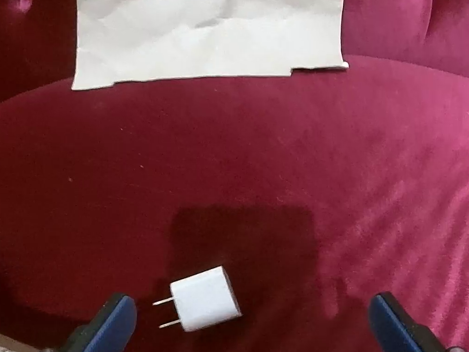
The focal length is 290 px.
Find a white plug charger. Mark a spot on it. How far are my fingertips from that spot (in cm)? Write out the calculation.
Where the fingertips would meet: pixel (256, 291), depth ≈ 12.9 cm
White plug charger: pixel (207, 306), depth ≈ 13.5 cm
Ahead = object depth − fingertip depth = 13.5 − 12.9 = 0.6 cm
Right of the fingertips ≈ -2.5 cm
Down from the fingertips ≈ 1.0 cm
Straight-line distance = √(ahead² + right² + down²) = √(0.6² + (-2.5)² + 1.0²) = 2.8 cm
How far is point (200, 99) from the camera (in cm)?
24.0
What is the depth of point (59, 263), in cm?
16.6
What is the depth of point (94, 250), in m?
0.17
